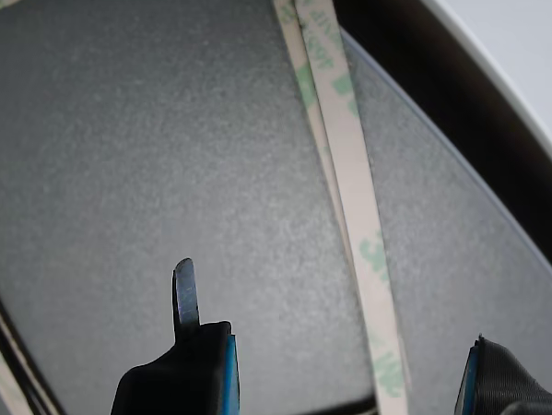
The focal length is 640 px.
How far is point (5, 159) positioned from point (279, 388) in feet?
0.466

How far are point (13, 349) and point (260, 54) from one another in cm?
15.5

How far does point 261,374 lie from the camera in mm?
249

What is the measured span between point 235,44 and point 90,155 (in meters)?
0.062

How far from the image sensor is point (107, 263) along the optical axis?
22.7 cm

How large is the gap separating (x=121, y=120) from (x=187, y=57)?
0.031m

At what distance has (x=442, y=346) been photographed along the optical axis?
0.816 ft

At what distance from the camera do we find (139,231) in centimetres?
22.2

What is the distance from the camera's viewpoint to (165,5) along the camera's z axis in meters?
0.192

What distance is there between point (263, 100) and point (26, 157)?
86 mm

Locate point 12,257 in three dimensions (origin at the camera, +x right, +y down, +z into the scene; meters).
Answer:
(-0.102, 0.019, 0.224)

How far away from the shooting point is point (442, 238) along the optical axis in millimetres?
229

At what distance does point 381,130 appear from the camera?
8.39 inches

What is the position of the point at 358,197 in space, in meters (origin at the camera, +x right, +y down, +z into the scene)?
(0.028, -0.003, 0.215)

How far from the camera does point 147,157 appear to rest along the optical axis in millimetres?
212

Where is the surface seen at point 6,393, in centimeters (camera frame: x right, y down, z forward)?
(-11.6, 7.9, 23.7)

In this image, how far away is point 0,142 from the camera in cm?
20.6
